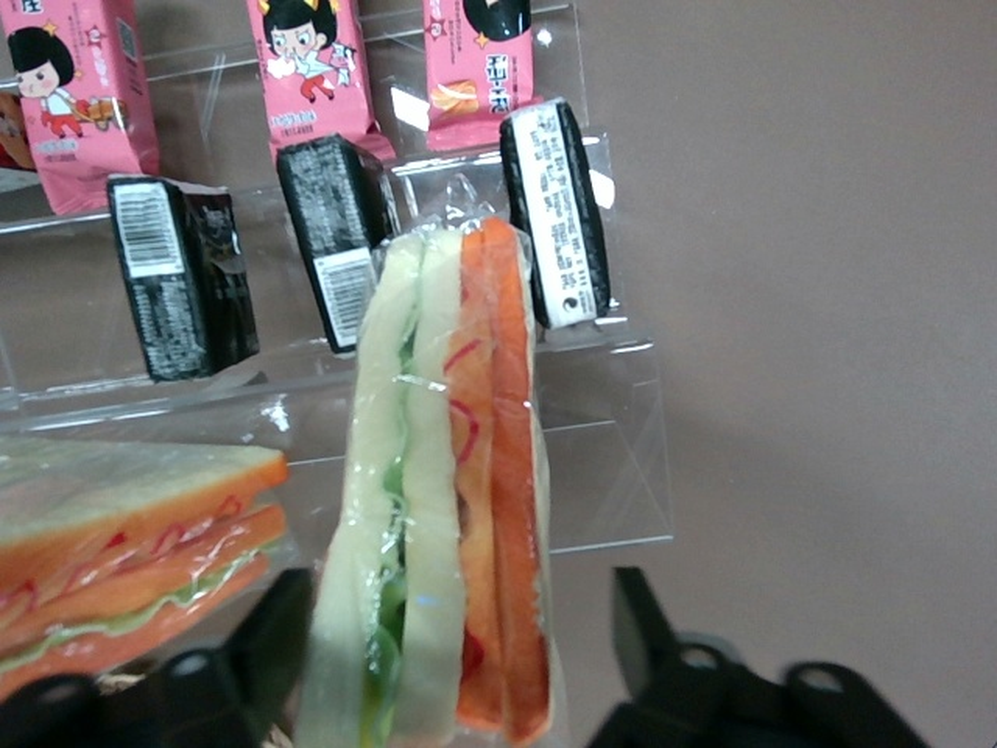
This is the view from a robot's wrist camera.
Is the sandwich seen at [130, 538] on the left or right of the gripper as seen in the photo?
The answer is left.
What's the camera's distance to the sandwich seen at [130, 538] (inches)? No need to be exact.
Close to 6 in.
